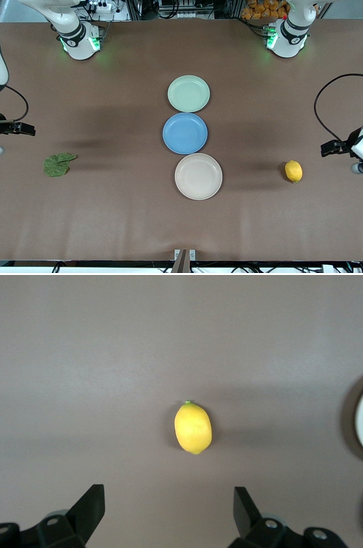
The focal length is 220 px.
* **the lemon at 193,428 in-plane gripper correction:** right: 1.1 inches, up: 0.9 inches
* **fingertip approach distance the lemon at 193,428:** 7.8 inches
